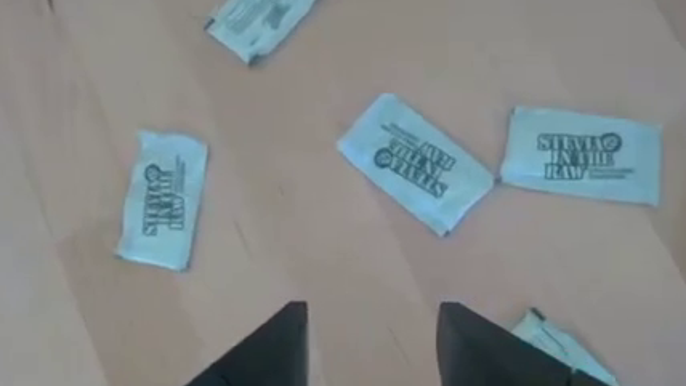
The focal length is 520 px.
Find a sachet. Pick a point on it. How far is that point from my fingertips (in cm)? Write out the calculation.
Where the fingertips would meet: at (371, 342), depth ~ 10.9 cm
Sachet: at (162, 201), depth ~ 23.3 cm
Ahead = object depth - fingertip depth = 23.3 - 10.9 = 12.4 cm
Right of the fingertips ~ -8.2 cm
Down from the fingertips ~ -4.2 cm
Total distance = sqrt(ahead**2 + right**2 + down**2) = sqrt(12.4**2 + (-8.2)**2 + (-4.2)**2) = 15.4 cm
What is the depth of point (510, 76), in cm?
22.0
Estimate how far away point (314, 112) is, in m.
0.23
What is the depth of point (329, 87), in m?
0.23
